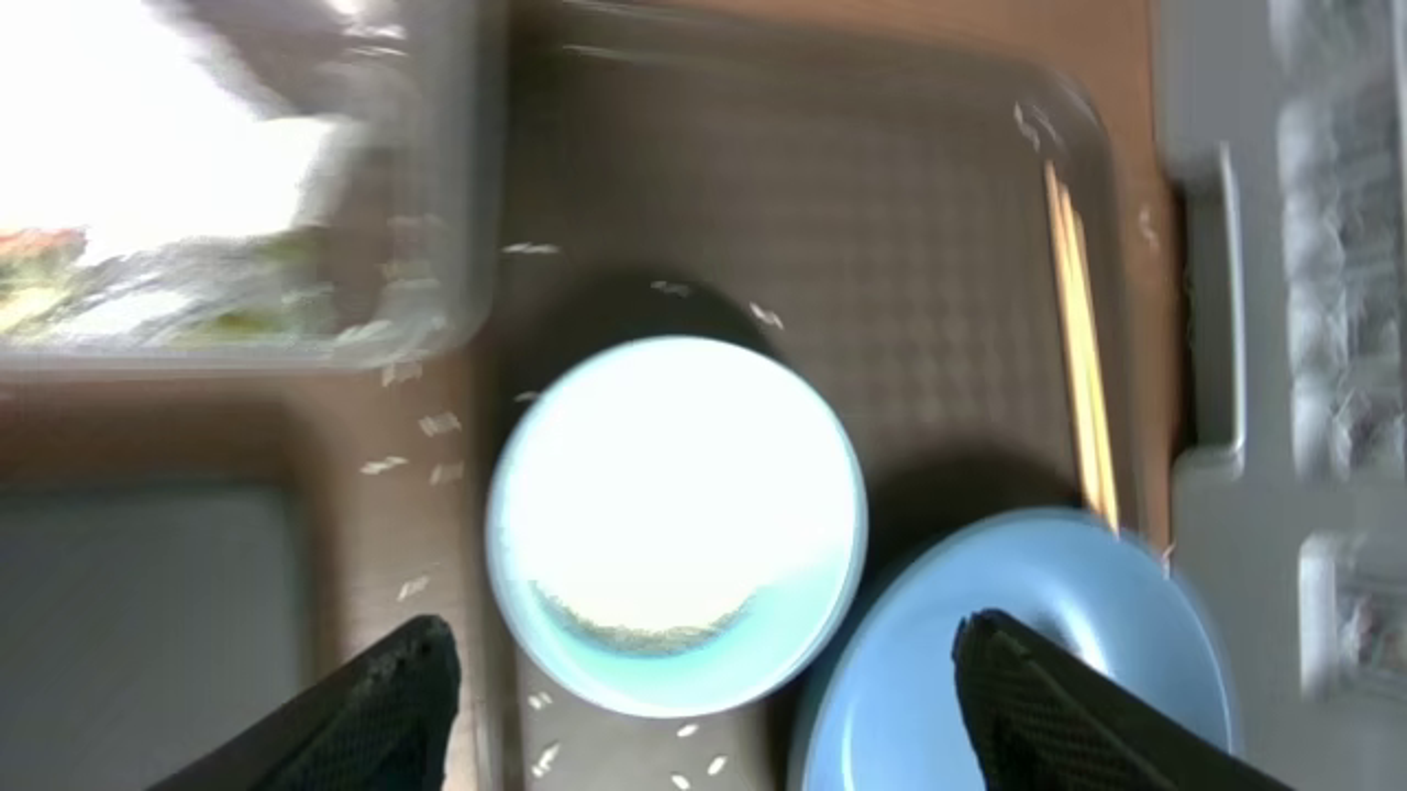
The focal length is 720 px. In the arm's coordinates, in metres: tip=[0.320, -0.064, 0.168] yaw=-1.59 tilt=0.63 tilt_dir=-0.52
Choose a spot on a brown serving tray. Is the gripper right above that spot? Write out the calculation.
Brown serving tray: at (774, 179)
Where the gripper would land: (552, 532)
Gap right in the image ≈ 0.087 m
Gap up in the image ≈ 0.141 m
Image right, in the arm's axes = (cos(yaw), sin(yaw)) = (cos(-1.59), sin(-1.59)) = (-0.019, -1.000)
Image up, in the arm's axes = (-sin(yaw), cos(yaw)) = (1.000, -0.019)
Move = gap right * image right + gap up * image up = 0.087 * (-0.019, -1.000) + 0.141 * (1.000, -0.019) = (0.139, -0.090) m
Goal = tip + move = (0.320, -0.064) + (0.139, -0.090) = (0.459, -0.154) m
Length of the move = sqrt(0.139^2 + (-0.090)^2) = 0.166 m
Lined up (within 0.02 m)? 0.166 >= 0.02, so no
